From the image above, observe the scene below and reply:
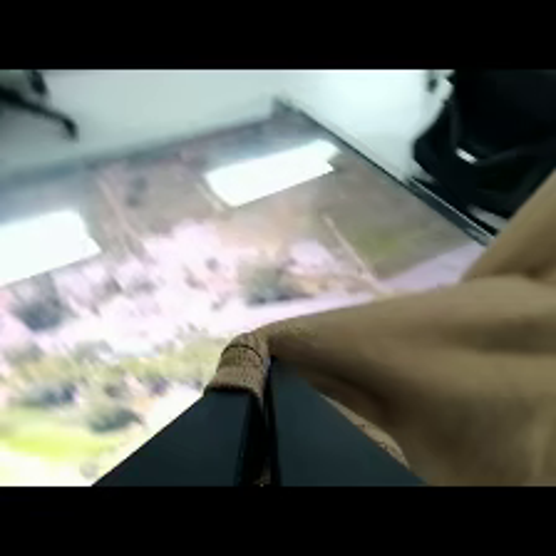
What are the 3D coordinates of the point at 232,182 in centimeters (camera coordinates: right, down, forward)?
(-5.2, -20.4, 115.6)

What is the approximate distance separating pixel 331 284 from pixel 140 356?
35.8 cm

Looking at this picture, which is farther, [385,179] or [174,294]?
[385,179]

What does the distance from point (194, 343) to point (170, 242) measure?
0.221m

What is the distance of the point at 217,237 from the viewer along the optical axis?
103.3 centimetres

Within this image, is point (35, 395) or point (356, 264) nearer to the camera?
point (35, 395)

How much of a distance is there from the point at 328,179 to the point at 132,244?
1.500 feet

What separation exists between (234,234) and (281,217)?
0.112 meters

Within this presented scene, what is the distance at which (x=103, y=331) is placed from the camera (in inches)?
33.05

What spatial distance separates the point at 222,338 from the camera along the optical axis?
875 mm

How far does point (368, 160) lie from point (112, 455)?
880 millimetres

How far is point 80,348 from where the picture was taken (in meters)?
0.810

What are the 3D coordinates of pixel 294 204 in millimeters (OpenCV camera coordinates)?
(67, -159, 1147)

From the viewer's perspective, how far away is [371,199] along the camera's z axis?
1214mm

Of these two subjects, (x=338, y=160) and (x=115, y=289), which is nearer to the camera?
(x=115, y=289)

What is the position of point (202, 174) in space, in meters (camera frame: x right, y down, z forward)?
(-0.110, -0.218, 1.156)

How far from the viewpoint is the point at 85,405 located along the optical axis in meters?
0.750

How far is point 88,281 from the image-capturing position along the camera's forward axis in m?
0.901

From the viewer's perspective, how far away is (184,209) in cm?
107.0

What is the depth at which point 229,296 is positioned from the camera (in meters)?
0.939

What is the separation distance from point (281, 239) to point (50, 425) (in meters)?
0.518
